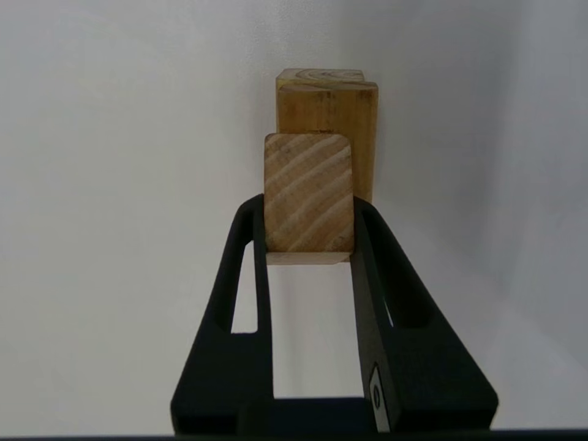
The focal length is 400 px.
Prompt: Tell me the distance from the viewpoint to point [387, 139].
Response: 16.2cm

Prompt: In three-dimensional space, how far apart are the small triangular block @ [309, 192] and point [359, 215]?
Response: 1.5cm

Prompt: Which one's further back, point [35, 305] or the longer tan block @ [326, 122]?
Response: point [35, 305]

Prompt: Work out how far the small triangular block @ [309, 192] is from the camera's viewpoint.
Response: 10.8cm

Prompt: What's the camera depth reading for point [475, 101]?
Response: 15.2cm

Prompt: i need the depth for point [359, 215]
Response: 11.0cm

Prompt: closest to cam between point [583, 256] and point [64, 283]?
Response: point [583, 256]

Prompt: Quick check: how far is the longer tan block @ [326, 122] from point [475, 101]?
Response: 7.4cm

